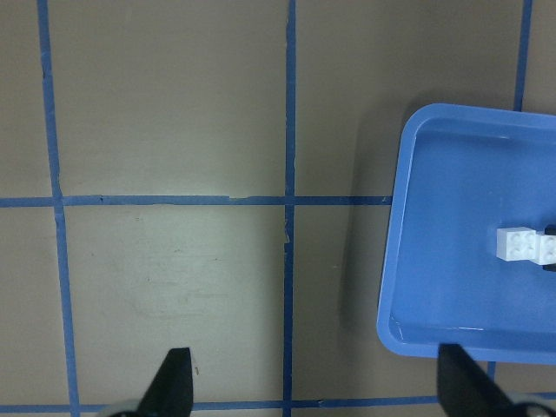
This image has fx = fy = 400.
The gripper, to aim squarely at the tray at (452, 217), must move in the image up.
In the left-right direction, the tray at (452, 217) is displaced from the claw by 173 mm to the right.
